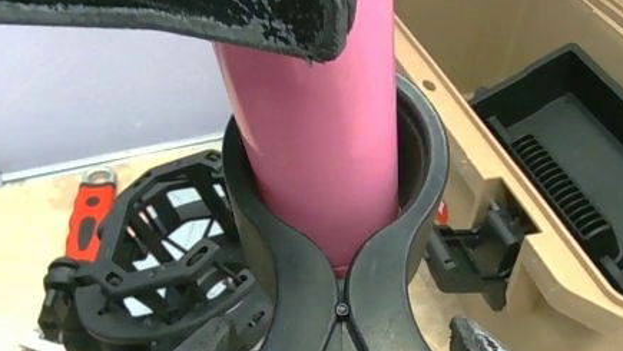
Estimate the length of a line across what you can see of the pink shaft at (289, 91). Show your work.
Real size ≈ 3.1 cm
Edges: (230, 94), (394, 88)
Size in pixels = √((394 - 230)² + (94 - 88)²) = 164 px
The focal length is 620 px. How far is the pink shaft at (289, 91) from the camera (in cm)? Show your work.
Depth = focal length × real size / size in pixels = 620 × 3.1 / 164 = 11.7 cm
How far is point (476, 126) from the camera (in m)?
0.416
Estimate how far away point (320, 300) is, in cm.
12.0
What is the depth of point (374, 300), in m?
0.119
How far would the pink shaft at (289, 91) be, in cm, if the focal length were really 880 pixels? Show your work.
Depth = focal length × real size / size in pixels = 880 × 3.1 / 164 = 16.6 cm
